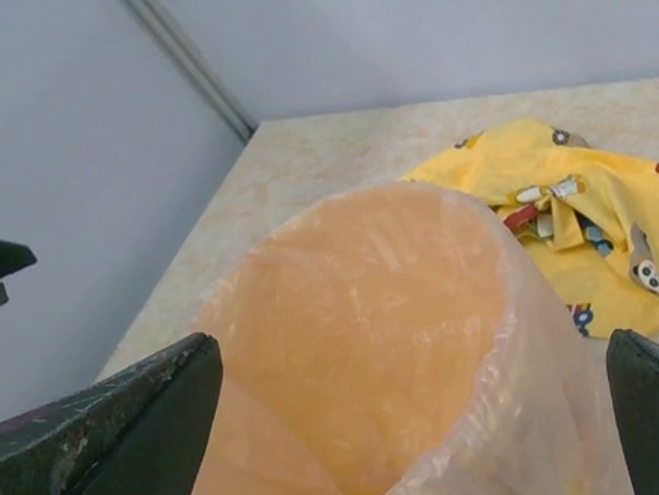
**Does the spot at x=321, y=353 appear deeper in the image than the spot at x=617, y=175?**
no

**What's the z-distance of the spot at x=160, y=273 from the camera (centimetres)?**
106.3 cm

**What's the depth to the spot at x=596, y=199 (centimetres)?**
58.4 cm

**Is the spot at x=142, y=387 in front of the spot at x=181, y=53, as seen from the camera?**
yes

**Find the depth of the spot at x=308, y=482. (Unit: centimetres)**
45.3 cm

